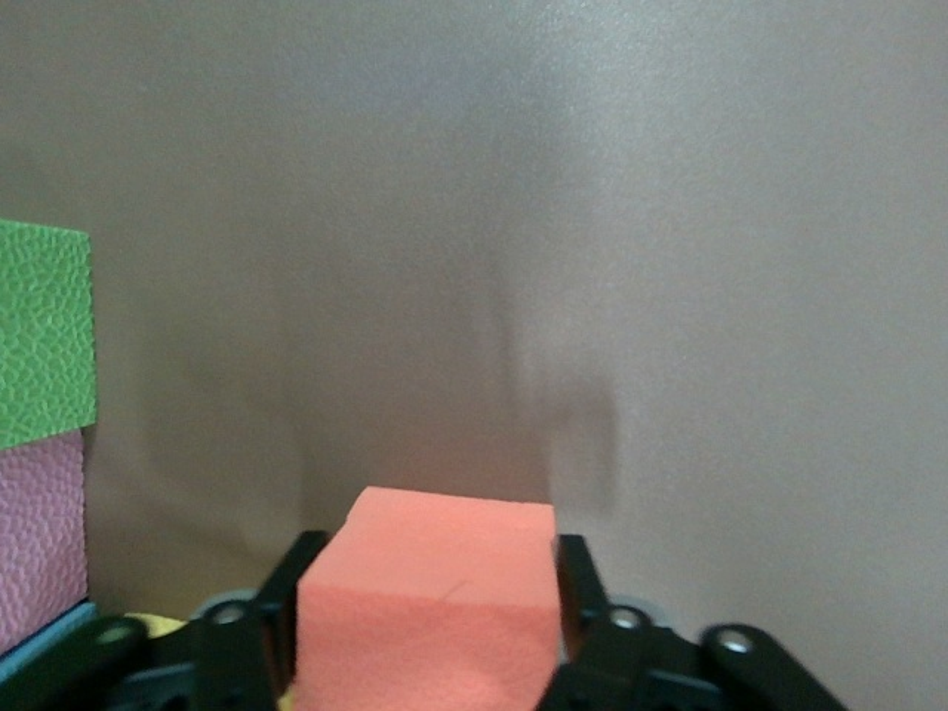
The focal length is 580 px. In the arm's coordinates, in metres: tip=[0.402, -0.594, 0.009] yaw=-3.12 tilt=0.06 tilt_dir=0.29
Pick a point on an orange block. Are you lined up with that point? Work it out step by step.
Orange block: at (430, 606)
Spot straight below the gripper: (442, 579)
Error right in the picture ≈ 0.003 m
Error up in the picture ≈ 0.015 m, after correcting for the viewing angle (in raw pixels, the point is below the landing spot)
Picture right, in the arm's axes = (cos(yaw), sin(yaw)) = (cos(-3.12), sin(-3.12)) = (-1.000, -0.022)
Picture up, in the arm's axes = (-sin(yaw), cos(yaw)) = (0.022, -1.000)
Move = error right × picture right + error up × picture up = 0.003 × (-1.000, -0.022) + 0.015 × (0.022, -1.000) = (-0.003, -0.015) m
Goal = tip + move = (0.402, -0.594) + (-0.003, -0.015) = (0.399, -0.609) m
Distance to move = √((-0.003)² + (-0.015)²) = 0.015 m
Lined up (within 0.02 m)? 0.015 < 0.02, so yes
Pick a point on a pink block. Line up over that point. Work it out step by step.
Pink block: at (40, 473)
Spot straight below the gripper: (442, 579)
Error right in the picture ≈ -0.121 m
Error up in the picture ≈ 0.030 m
Picture right, in the arm's axes = (cos(yaw), sin(yaw)) = (cos(-3.12), sin(-3.12)) = (-1.000, -0.022)
Picture up, in the arm's axes = (-sin(yaw), cos(yaw)) = (0.022, -1.000)
Move = error right × picture right + error up × picture up = -0.121 × (-1.000, -0.022) + 0.030 × (0.022, -1.000) = (0.122, -0.027) m
Goal = tip + move = (0.402, -0.594) + (0.122, -0.027) = (0.524, -0.621) m
Distance to move = √(0.122² + (-0.027)²) = 0.125 m
Lined up before the move (within 0.02 m)? 0.125 ≥ 0.02, so no
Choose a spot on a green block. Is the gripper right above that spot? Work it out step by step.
Green block: at (48, 348)
Spot straight below the gripper: (442, 579)
Error right in the picture ≈ -0.112 m
Error up in the picture ≈ 0.068 m
Picture right, in the arm's axes = (cos(yaw), sin(yaw)) = (cos(-3.12), sin(-3.12)) = (-1.000, -0.022)
Picture up, in the arm's axes = (-sin(yaw), cos(yaw)) = (0.022, -1.000)
Move = error right × picture right + error up × picture up = -0.112 × (-1.000, -0.022) + 0.068 × (0.022, -1.000) = (0.113, -0.066) m
Goal = tip + move = (0.402, -0.594) + (0.113, -0.066) = (0.515, -0.660) m
Distance to move = √(0.113² + (-0.066)²) = 0.131 m
Lined up (within 0.02 m)? 0.131 ≥ 0.02, so no
